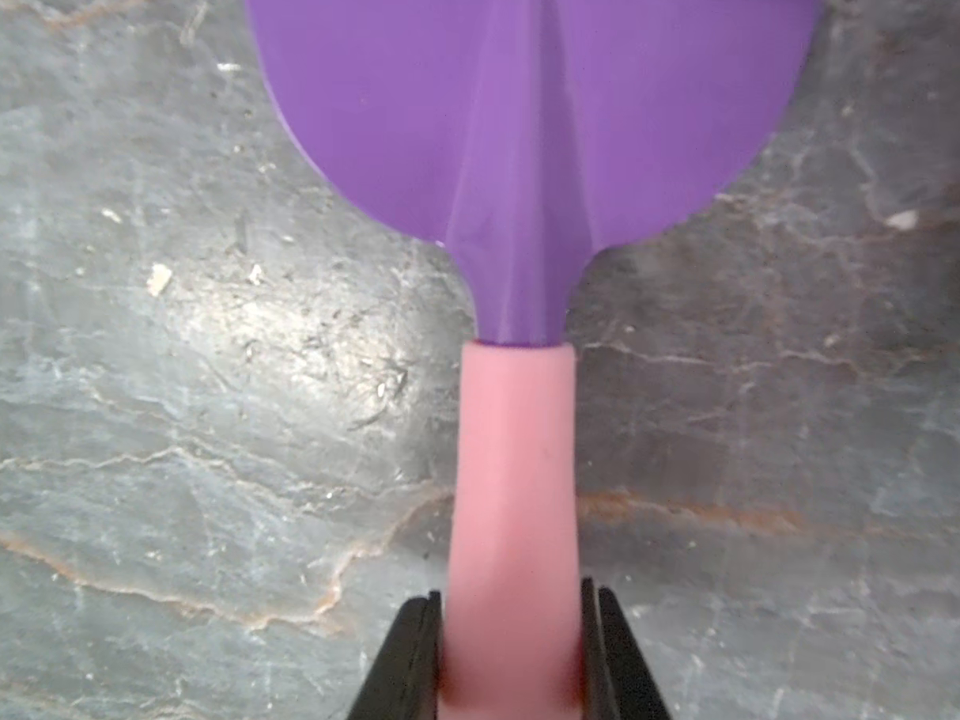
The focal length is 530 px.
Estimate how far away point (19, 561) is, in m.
0.12
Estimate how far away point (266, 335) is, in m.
0.10
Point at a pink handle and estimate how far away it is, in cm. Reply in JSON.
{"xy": [512, 661], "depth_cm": 7.6}
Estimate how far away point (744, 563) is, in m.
0.11
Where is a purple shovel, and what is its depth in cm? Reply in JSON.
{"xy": [533, 47], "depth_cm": 7.3}
